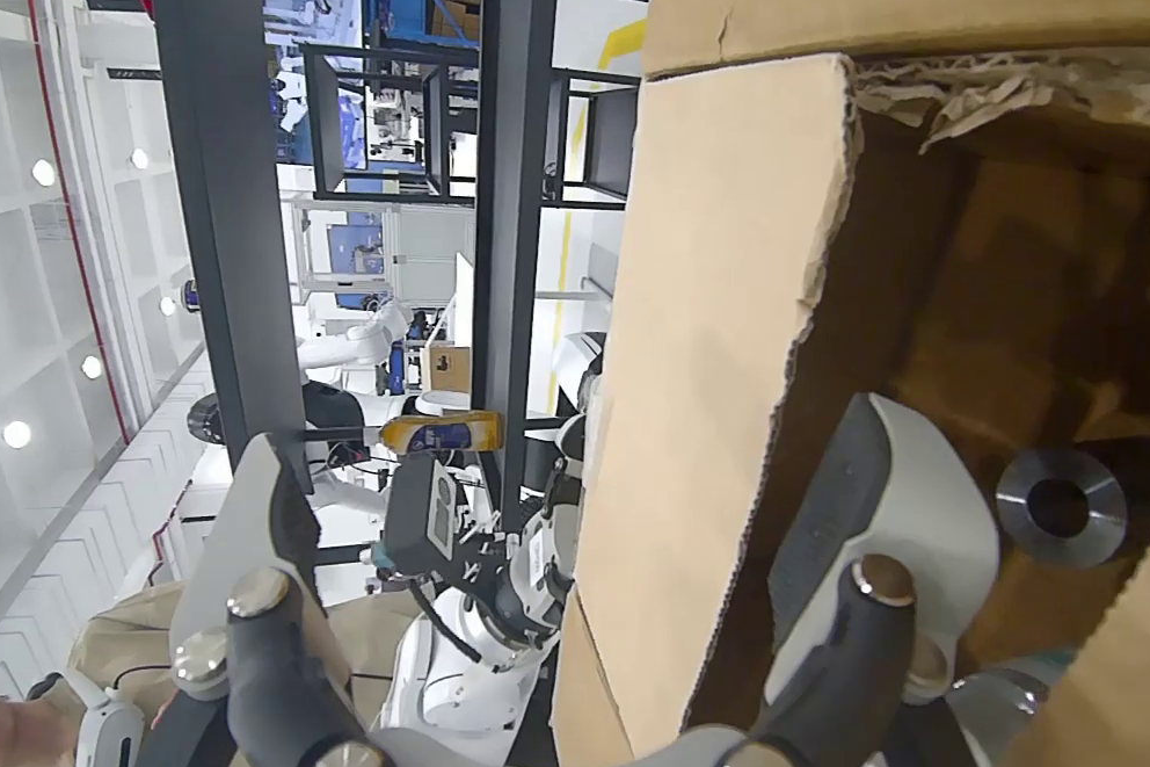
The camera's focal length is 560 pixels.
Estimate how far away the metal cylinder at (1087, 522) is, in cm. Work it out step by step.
True span ≈ 3.4 cm
Opposite edges: (1078, 443), (1093, 566)
Apparent span = sqrt((1093 - 1078)^2 + (566 - 443)^2) = 124 px
Distance = focal length * true span / apparent span = 560 * 3.4 / 124 = 15.4 cm
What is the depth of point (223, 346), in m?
0.58
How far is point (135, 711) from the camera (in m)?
0.74
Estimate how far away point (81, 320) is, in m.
4.21
